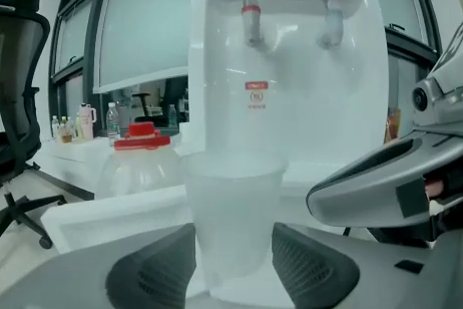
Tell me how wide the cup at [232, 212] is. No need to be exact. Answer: 0.06 meters
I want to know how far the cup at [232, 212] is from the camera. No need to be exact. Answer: 0.09 meters
